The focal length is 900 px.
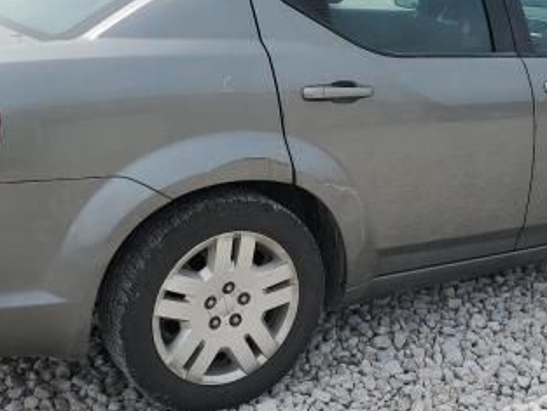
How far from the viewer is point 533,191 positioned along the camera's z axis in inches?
135

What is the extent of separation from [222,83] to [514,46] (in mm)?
1239

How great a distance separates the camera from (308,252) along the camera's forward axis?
2977mm

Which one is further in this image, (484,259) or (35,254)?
(484,259)

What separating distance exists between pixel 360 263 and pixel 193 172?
77cm

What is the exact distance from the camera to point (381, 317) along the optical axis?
369 centimetres

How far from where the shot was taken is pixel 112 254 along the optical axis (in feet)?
8.79

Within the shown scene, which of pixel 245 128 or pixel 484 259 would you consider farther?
pixel 484 259

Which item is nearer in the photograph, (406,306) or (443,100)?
(443,100)

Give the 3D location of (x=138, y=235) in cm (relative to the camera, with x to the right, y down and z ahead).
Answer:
(-40, 9, 274)

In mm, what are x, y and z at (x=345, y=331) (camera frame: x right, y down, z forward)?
(283, 493, 3578)

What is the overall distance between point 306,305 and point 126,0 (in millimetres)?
1151

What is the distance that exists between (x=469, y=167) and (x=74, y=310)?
1464 mm

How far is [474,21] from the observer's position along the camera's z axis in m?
3.30

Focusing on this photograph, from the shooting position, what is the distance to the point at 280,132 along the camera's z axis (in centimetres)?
283

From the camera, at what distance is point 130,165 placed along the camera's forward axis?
2.64 meters

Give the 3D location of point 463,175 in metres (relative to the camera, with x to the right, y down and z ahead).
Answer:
(0.69, -0.11, 3.24)

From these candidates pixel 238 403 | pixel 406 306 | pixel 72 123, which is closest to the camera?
pixel 72 123

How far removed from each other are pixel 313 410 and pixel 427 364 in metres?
0.53

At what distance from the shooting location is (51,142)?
2.53 m

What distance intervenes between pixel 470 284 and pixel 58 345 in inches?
76.6

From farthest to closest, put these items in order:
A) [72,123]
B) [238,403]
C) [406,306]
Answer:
[406,306]
[238,403]
[72,123]

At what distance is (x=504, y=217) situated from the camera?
340 centimetres
